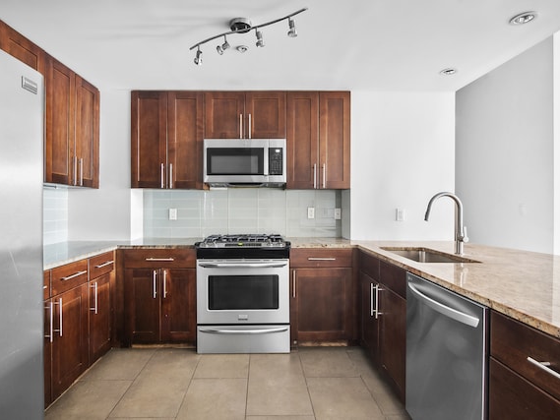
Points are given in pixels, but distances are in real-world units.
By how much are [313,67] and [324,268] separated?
159cm

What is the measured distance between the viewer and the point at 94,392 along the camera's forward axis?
2.07 m

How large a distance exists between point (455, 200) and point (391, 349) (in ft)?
3.49

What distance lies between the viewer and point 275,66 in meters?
2.55

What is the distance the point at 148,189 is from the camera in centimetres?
316

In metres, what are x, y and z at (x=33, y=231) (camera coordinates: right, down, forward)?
(-0.81, 0.07, 1.08)

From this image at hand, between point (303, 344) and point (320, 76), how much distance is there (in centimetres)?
222

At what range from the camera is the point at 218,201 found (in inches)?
132

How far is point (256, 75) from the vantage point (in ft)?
8.91

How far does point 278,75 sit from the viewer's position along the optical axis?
2.72 m

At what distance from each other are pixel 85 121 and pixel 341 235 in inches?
100

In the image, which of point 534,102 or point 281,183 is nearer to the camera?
point 281,183

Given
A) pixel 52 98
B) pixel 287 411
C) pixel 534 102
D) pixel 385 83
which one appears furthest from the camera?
pixel 534 102

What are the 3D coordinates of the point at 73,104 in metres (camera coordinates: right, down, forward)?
(-1.62, -0.82, 2.56)

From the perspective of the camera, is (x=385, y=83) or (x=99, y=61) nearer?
(x=99, y=61)

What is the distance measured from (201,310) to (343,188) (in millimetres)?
1659

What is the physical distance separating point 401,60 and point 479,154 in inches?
120

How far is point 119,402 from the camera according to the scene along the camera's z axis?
77.8 inches

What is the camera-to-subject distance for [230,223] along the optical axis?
3354 millimetres

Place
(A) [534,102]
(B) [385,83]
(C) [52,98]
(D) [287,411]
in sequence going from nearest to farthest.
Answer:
(D) [287,411]
(C) [52,98]
(B) [385,83]
(A) [534,102]

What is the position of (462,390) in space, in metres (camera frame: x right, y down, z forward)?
(0.68, 0.68, 1.29)

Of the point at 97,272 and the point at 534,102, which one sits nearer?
the point at 97,272

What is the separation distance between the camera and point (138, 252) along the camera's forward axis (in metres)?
2.72
